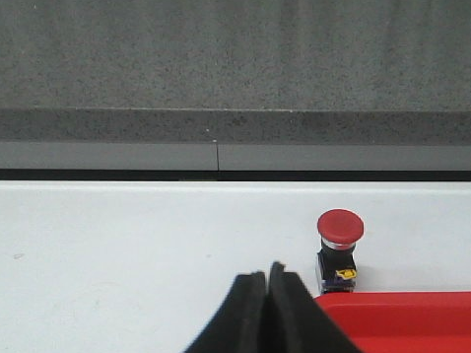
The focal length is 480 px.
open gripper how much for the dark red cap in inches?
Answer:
1.4
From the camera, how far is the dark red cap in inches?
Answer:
15.6
